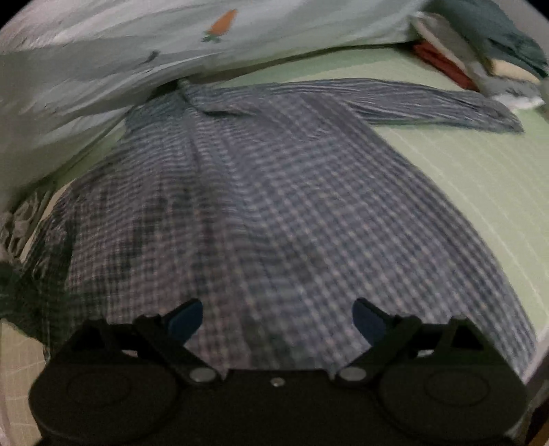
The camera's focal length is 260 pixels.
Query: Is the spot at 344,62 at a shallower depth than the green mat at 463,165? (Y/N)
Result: N.
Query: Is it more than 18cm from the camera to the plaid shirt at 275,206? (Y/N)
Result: Y.
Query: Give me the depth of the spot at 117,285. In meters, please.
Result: 0.230m.
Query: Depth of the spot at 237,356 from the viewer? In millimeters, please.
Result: 181mm.
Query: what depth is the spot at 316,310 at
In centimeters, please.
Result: 20.3cm.
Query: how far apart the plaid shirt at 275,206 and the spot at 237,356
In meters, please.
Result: 0.150m.
